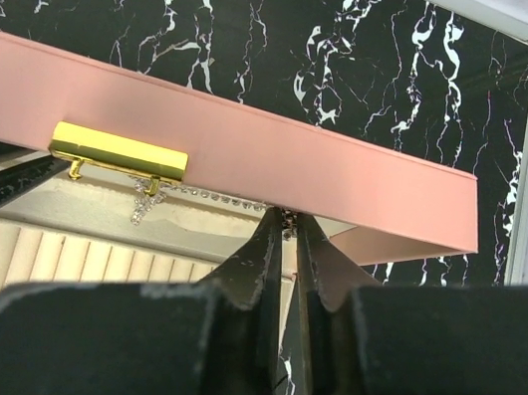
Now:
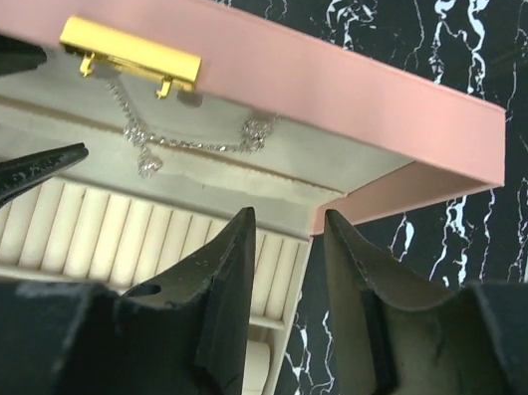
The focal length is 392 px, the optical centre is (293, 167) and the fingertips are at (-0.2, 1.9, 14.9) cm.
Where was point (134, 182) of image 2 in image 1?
[117, 229]
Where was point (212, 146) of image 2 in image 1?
[197, 193]
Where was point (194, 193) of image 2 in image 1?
[177, 237]
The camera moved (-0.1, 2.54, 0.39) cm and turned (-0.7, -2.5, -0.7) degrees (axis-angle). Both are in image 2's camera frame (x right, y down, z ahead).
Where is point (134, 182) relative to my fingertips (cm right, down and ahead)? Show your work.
Same point in image 1: (117, 229)
Lens distortion: small
With the camera's turn undone = (117, 229) rotated by (0.7, 2.5, 0.7) degrees = (137, 221)
Disparity in y = 221 - 182 = 39 px
Pixels from centre = 221 - 167 = 54 px
Depth = (focal length * move down - pixels from centre * move ahead) / disparity = (392 * 2.54 - 54 * 0.39) / 39 = (995.68 - 21.06) / 39 = 974.62 / 39 = 25.0 cm
Right of the camera = (x - centre x) * depth / focal length = (134 - 293) * 25.0 / 392 = -10.1 cm
Down from the camera = (y - centre y) * depth / focal length = (182 - 167) * 25.0 / 392 = 1.0 cm
From the fingertips = (right, down, depth) - fingertips = (-10.1, 1.0, 25.0) - (-0.2, 1.9, 14.9) = (-9.9, -0.9, 10.1) cm
Would closing now pinch that exact spot? no
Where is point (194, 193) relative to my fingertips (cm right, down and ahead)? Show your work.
Same point in image 1: (177, 237)
Lens distortion: small
With the camera's turn undone = (177, 237) rotated by (0.7, 2.5, 0.7) degrees = (195, 230)
Disparity in y = 230 - 193 = 37 px
Pixels from centre = 230 - 167 = 63 px
Depth = (focal length * move down - pixels from centre * move ahead) / disparity = (392 * 2.54 - 63 * 0.39) / 37 = (995.68 - 24.57) / 37 = 971.11 / 37 = 26.2 cm
Right of the camera = (x - centre x) * depth / focal length = (194 - 293) * 26.2 / 392 = -6.6 cm
Down from the camera = (y - centre y) * depth / focal length = (193 - 167) * 26.2 / 392 = 1.7 cm
From the fingertips = (right, down, depth) - fingertips = (-6.6, 1.7, 26.2) - (-0.2, 1.9, 14.9) = (-6.4, -0.2, 11.3) cm
Would closing now pinch that exact spot? no
